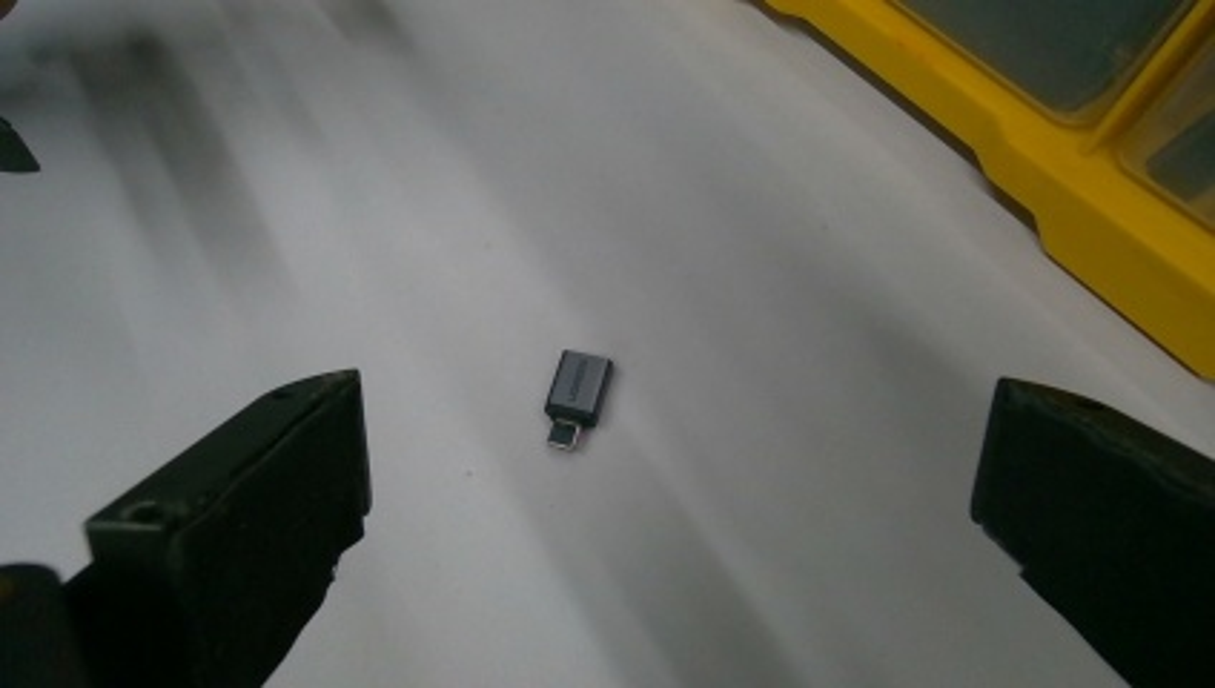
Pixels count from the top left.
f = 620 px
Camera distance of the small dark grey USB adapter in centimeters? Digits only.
17

